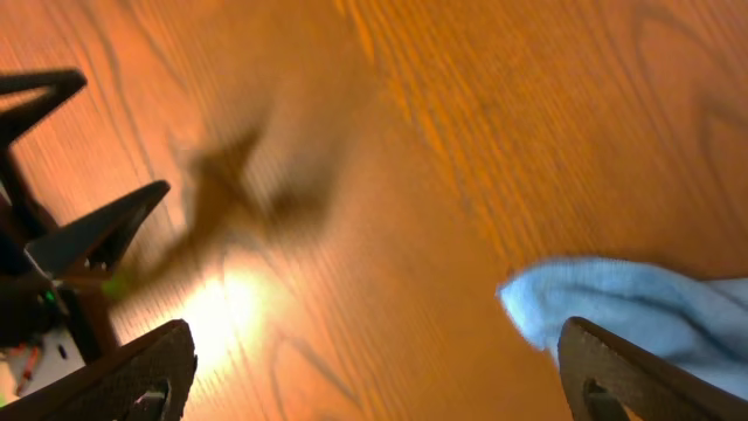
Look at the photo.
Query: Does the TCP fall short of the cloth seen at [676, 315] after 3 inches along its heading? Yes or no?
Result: yes
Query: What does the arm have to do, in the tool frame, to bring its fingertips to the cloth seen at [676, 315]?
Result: 27.8 centimetres to the right / 16.0 centimetres down / 20.3 centimetres forward
